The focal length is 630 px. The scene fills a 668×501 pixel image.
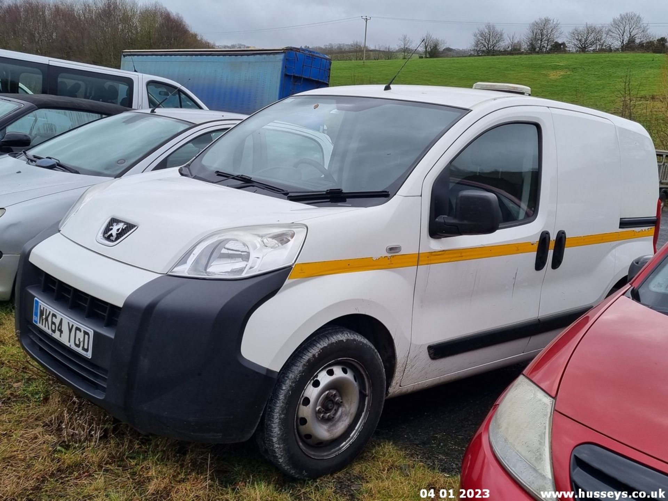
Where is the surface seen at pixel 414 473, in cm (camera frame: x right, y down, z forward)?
(36, 100, 283)

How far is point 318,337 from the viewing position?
8.39 ft

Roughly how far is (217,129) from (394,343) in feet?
9.69

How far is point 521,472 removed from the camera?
1.74 m

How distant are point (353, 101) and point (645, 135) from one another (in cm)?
223

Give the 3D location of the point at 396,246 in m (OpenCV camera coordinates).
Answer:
(0.28, -0.02, 2.79)

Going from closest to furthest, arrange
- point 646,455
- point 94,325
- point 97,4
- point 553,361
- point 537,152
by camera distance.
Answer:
point 646,455 < point 553,361 < point 94,325 < point 537,152 < point 97,4

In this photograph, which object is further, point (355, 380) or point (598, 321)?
point (355, 380)

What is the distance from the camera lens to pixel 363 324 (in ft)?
9.28

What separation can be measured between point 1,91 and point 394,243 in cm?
792

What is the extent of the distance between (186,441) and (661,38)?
68.3 metres

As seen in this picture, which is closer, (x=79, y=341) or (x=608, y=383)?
(x=608, y=383)

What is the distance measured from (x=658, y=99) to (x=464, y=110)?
85.8ft

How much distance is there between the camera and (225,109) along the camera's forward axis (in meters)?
13.7

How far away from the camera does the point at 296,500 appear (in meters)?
2.57

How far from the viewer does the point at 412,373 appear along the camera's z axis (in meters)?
3.03

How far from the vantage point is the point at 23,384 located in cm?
331

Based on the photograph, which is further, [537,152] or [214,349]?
[537,152]

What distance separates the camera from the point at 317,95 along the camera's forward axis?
12.8 feet

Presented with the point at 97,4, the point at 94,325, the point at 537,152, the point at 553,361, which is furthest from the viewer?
the point at 97,4

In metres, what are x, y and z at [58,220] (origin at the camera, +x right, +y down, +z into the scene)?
(-1.87, -0.21, 4.25)

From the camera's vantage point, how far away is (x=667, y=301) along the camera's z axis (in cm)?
236

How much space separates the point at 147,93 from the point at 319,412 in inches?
297
